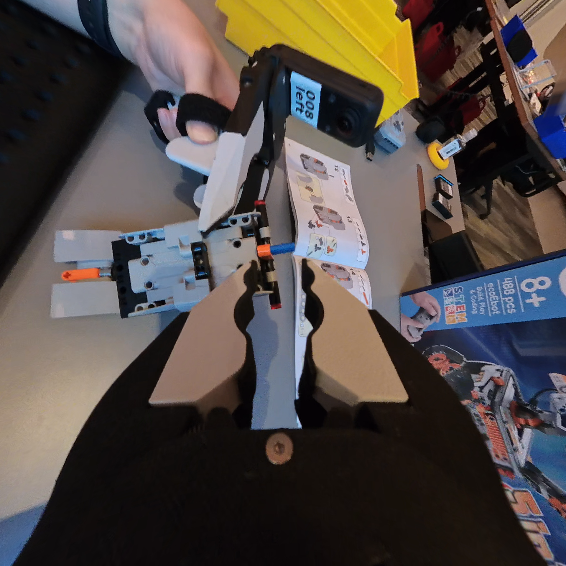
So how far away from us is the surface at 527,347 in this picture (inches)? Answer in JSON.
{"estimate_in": 9.0}

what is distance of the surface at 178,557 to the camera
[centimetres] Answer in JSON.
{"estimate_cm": 3.8}

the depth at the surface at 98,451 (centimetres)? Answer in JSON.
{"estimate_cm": 5.3}

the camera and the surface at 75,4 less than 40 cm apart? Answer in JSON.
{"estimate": true}

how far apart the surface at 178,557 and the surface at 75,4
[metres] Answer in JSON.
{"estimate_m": 0.327}

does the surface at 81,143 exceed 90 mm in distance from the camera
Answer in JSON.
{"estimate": true}

